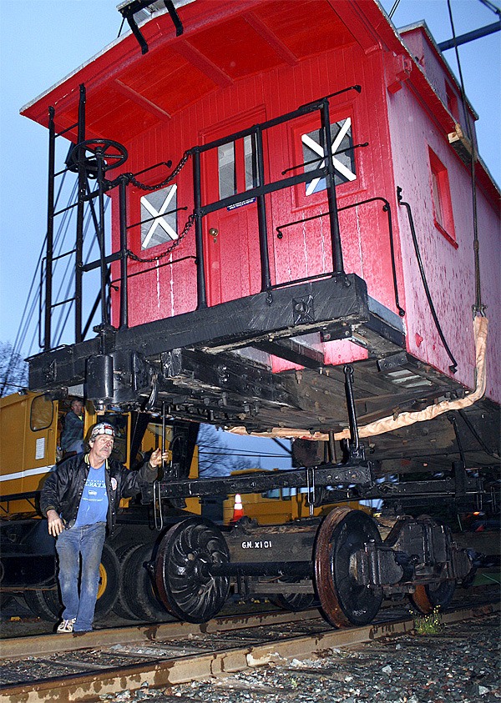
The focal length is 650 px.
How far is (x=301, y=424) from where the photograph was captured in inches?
286

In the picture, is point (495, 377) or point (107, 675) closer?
point (107, 675)

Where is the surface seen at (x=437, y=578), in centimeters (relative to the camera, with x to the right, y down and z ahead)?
(194, 236, 680)

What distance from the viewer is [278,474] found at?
524cm

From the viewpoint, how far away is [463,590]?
10492mm

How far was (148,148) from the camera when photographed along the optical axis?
6.81 metres

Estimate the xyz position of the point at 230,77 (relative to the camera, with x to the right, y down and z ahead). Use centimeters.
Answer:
(-19, -260, 621)

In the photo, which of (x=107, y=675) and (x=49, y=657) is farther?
(x=49, y=657)

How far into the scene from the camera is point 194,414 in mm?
6316

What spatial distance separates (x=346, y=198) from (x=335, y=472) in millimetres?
2282

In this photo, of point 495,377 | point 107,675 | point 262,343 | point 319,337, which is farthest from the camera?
point 495,377

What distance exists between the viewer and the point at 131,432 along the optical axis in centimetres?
833

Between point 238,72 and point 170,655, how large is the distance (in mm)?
5119

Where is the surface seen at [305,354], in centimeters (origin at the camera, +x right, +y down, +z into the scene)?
(44, 2, 522)

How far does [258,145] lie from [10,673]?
13.3ft

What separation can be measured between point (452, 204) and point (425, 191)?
974 millimetres

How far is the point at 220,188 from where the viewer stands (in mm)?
6453

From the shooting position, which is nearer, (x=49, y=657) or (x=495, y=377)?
(x=49, y=657)

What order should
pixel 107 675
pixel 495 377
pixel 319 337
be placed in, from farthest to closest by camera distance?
1. pixel 495 377
2. pixel 319 337
3. pixel 107 675

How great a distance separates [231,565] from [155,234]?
332 cm

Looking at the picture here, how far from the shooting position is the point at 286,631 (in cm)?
660

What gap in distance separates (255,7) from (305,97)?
2.89ft

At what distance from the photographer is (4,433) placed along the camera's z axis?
946 cm
